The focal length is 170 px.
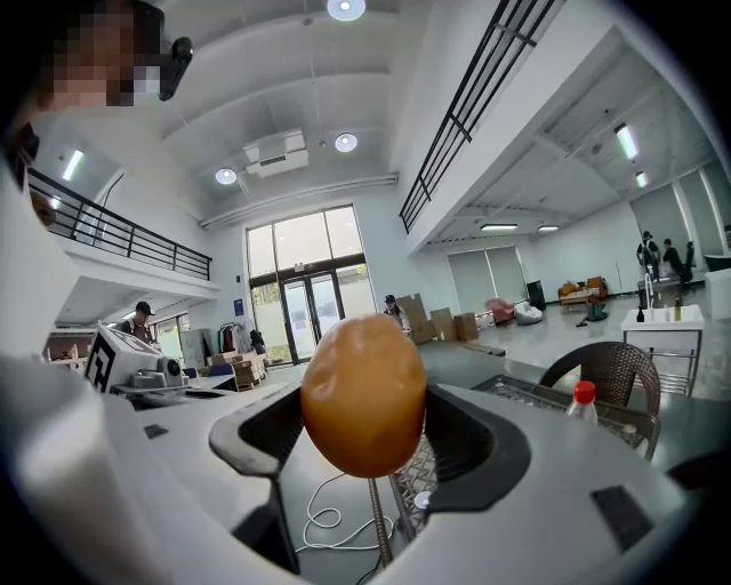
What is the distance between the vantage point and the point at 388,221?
4.565 m

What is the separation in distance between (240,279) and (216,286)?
76.6cm

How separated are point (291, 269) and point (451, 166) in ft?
14.047

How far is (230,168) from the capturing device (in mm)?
2847

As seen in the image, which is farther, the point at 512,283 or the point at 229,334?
the point at 512,283

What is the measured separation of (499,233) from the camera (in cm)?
449.9

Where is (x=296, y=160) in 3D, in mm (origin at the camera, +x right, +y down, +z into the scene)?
(-1710, -3442, 3444)

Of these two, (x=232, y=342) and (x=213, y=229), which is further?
(x=213, y=229)

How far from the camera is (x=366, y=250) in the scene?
4456 mm

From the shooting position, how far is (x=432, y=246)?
4.627m

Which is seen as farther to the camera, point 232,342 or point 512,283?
point 512,283

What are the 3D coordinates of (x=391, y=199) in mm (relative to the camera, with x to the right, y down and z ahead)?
(754, -2928, 4626)

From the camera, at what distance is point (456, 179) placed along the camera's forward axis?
1.982m

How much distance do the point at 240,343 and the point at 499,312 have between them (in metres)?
7.019

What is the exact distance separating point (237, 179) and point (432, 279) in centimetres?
582.7

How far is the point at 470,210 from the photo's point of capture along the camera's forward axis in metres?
2.751

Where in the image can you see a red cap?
(583, 398)

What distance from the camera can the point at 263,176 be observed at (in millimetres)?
3560

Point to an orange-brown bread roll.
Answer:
[363, 394]
